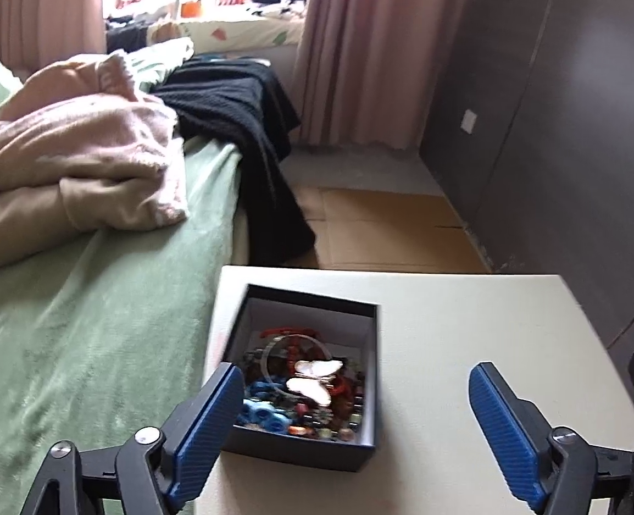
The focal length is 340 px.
d_depth(the floor at <362, 169>, the dark wall panel at <598, 138>) ... 90.7 centimeters
d_depth(the black garment at <240, 123>, the black open box at <351, 446>) ... 44.6 centimeters
d_depth(pixel <389, 38>, pixel <513, 133>) ... 32.5 centimeters
d_depth(pixel <467, 184>, pixel <520, 514>) ... 102.0 centimeters
nearer the camera, pixel <375, 408> or pixel <399, 68> ... Pixel <375, 408>
camera-to-cream table at <462, 469> distance ... 19.6 centimeters
estimated depth of pixel <252, 453> ... 19.1 centimeters
spatial distance the floor at <362, 169> to pixel <513, 133> ... 70.4 centimeters
